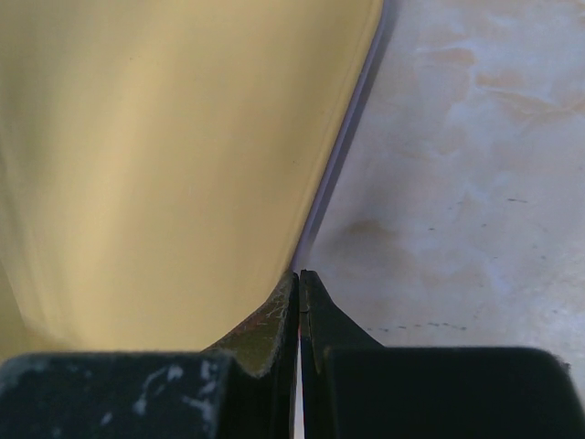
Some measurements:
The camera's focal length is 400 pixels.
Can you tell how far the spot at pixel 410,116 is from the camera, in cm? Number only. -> 14.6
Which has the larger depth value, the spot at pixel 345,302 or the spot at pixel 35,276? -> spot at pixel 35,276
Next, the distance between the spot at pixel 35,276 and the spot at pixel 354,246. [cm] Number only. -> 16.2
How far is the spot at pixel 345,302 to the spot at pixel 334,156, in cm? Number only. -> 5.9
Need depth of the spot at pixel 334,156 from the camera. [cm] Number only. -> 15.7
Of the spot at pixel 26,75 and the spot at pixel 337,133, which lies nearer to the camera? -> spot at pixel 337,133
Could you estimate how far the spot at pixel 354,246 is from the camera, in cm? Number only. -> 15.7
